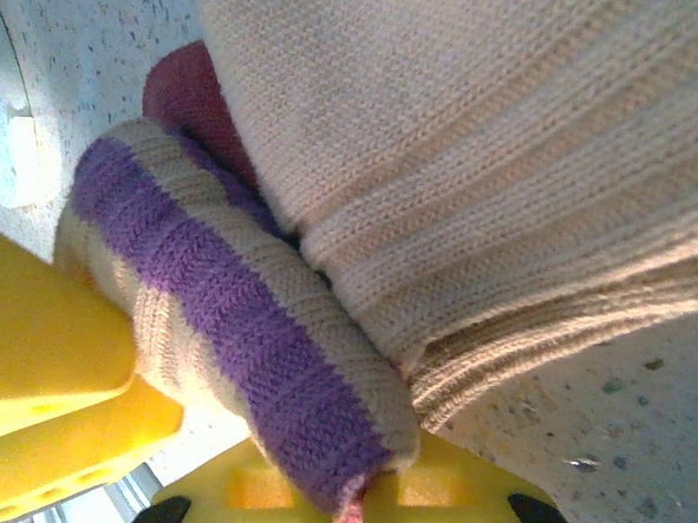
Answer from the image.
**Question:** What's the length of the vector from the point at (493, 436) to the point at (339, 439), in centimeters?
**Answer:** 3.9 centimeters

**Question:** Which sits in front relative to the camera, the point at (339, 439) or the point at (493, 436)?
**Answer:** The point at (339, 439).

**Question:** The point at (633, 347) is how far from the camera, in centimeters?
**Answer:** I'd estimate 6.6 centimeters.

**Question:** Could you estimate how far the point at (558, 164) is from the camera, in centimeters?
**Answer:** Close to 6.1 centimeters.

